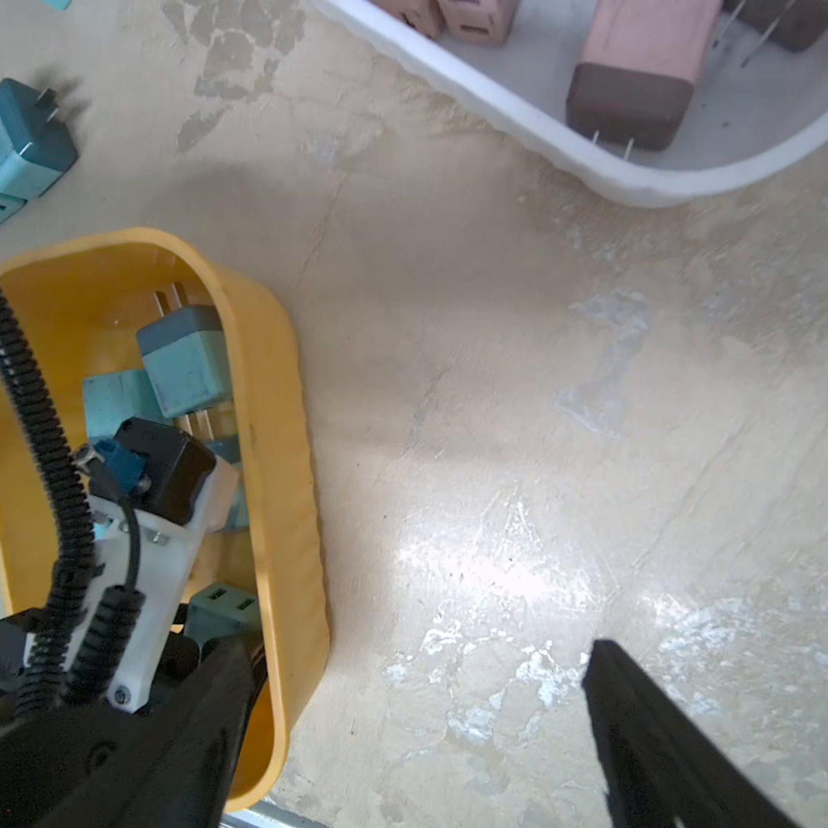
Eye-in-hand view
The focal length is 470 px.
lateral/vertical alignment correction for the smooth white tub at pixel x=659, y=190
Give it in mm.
right: 67, up: 81
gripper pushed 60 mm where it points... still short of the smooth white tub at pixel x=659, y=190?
Yes
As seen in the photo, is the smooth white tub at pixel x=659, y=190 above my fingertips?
Yes
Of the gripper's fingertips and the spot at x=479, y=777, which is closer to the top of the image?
The gripper's fingertips
